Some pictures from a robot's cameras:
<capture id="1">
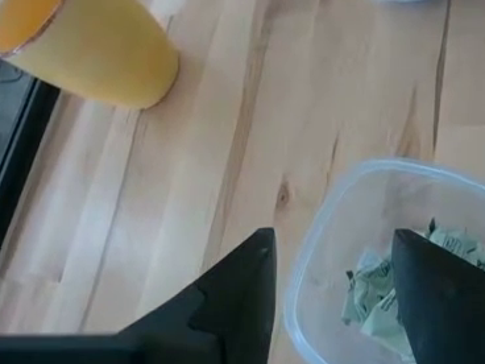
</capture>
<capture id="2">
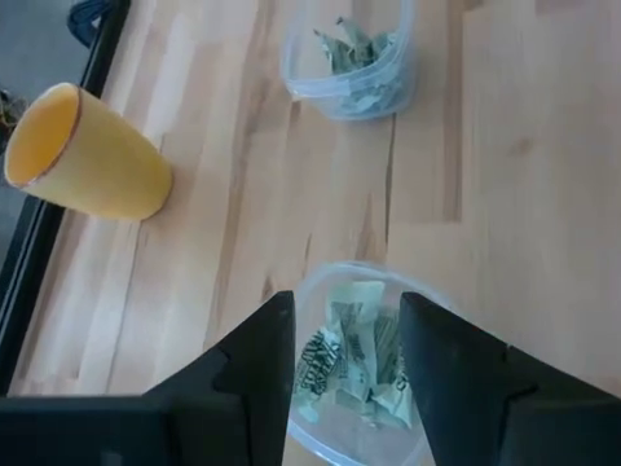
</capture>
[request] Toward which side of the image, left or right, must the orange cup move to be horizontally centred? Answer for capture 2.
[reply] right
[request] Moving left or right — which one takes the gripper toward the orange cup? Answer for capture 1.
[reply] left
